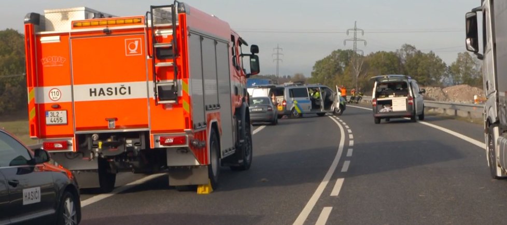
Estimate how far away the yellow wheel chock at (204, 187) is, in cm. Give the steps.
Edges: (196, 189), (213, 189)
Actual size ~ 27.1 cm
Size in pixels = 213 - 196 = 17 px
Focal length ~ 720 px
Distance = focal length * actual size / size in pixels = 720 * 27.1 / 17 = 1147.8 cm
